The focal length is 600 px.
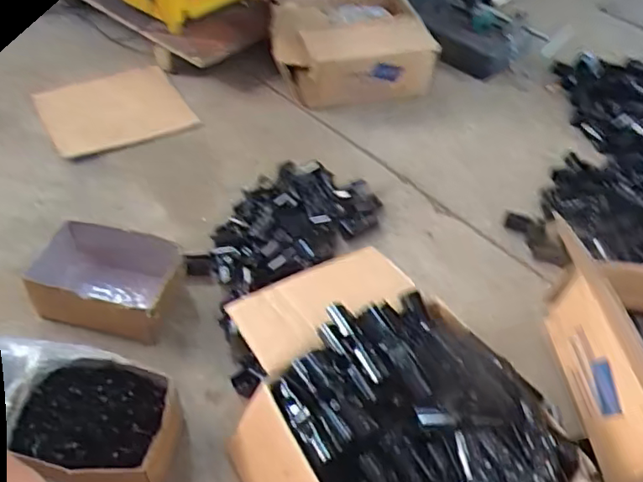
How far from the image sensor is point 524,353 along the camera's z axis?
1.029 m

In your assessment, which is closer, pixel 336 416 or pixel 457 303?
pixel 336 416

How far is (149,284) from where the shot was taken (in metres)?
1.033

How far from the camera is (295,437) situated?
28.74 inches

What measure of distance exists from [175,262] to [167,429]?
12.29 inches

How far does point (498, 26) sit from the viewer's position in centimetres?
163.4

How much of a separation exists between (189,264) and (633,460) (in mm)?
724

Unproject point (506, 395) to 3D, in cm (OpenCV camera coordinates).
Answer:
(23.4, 19.6, 75.8)

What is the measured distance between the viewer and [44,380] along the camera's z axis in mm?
804

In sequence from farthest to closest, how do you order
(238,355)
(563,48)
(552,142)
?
1. (563,48)
2. (552,142)
3. (238,355)

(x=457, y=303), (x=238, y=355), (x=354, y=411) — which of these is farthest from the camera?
(x=457, y=303)

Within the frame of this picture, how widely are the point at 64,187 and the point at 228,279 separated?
423 millimetres

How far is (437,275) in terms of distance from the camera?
1.085 m

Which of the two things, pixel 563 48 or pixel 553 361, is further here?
pixel 563 48

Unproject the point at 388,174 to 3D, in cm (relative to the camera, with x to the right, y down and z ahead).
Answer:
(14.3, -14.3, 128.6)

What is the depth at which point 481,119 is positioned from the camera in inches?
53.78

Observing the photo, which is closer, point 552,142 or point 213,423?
point 213,423

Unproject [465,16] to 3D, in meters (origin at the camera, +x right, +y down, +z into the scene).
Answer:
(0.409, -0.639, 1.703)

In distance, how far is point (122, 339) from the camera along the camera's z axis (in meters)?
0.954

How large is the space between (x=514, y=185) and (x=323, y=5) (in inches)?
27.48

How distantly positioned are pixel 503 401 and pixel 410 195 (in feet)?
1.776

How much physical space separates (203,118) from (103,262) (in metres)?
0.478

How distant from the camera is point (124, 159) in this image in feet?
4.500
